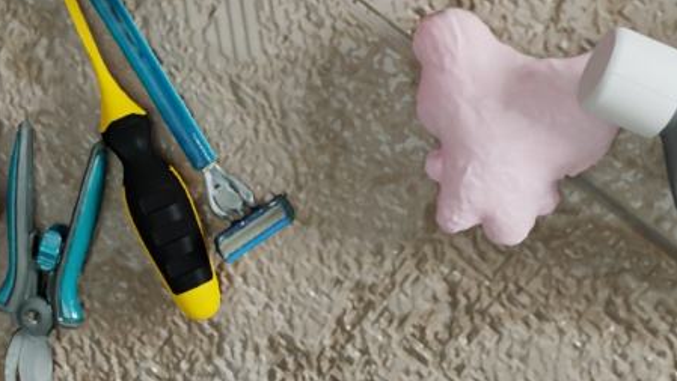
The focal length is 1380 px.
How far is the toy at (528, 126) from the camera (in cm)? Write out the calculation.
Endpoints: (461, 8), (461, 231)
True size ~ 9.6 cm
Apparent size = 231 - 8 = 223 px
Depth = focal length * true size / apparent size = 1380 * 9.6 / 223 = 59.4 cm
